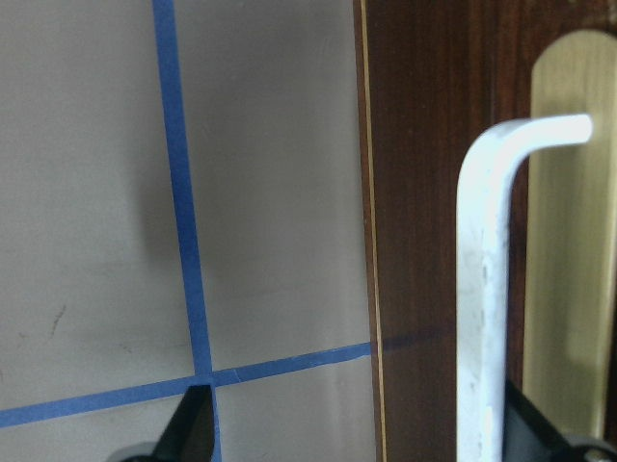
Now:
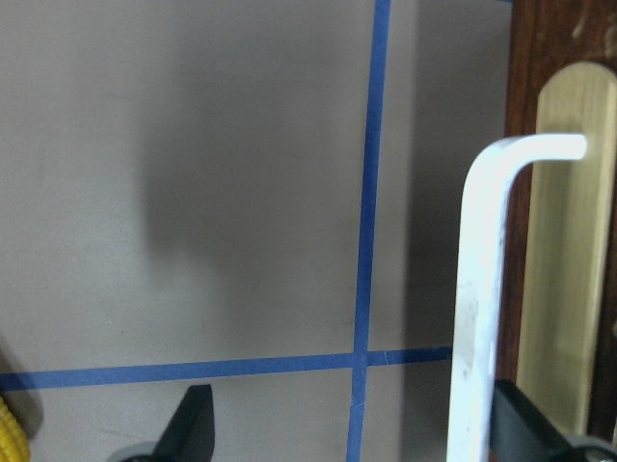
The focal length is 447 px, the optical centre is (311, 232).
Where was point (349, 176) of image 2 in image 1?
[153, 180]
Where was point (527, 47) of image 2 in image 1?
moved
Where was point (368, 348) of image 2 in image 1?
[213, 368]
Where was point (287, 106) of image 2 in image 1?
[56, 107]
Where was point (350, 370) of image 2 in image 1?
hidden
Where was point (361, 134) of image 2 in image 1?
[159, 129]
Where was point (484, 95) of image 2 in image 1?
[311, 67]
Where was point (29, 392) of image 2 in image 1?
out of view
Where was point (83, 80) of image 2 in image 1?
out of view
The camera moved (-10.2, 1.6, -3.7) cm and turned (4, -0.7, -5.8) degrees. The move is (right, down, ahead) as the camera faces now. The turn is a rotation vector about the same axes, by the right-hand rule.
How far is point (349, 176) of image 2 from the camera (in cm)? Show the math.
Match in image 1: (153, 180)
Lens distortion: small
Without the rotation = (153, 180) rotated by (-4, 0.7, 5.8) degrees = (165, 196)
Shift in x = 165 − 349 = -184 px
Pixels from centre = 165 − 311 = -146 px
Depth = (focal length × move right − pixels from centre × move ahead) / shift = (447 × (-10.2) − (-146) × (-3.7)) / (-184) = (-4559.4 − 540.2) / (-184) = -5099.6 / (-184) = 27.7 cm
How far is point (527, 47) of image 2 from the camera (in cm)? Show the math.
Match in image 1: it moved, so can't triangulate
Depth ≈ 17.2 cm
